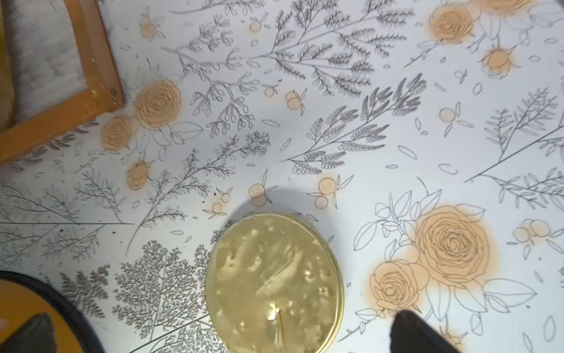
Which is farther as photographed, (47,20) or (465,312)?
(47,20)

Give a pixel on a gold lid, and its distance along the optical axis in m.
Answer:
(275, 291), 0.229 m

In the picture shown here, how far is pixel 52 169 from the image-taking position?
0.25 m

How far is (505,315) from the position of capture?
22.8 cm

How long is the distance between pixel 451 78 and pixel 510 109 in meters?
0.04

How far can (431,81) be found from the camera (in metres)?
0.25

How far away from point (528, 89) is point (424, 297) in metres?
0.14

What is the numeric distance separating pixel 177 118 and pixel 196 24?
0.08 m

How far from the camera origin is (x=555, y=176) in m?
0.24

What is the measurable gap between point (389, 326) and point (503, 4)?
0.715ft

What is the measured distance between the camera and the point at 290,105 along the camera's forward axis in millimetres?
255

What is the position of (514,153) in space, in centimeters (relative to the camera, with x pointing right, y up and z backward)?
(14.1, 1.6, -24.4)

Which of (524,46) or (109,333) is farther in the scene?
(524,46)

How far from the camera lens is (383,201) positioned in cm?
24.1

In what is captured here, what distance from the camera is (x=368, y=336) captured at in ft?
0.75

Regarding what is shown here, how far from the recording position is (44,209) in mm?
247

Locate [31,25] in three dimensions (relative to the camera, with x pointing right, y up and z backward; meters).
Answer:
(-0.236, 0.132, -0.273)
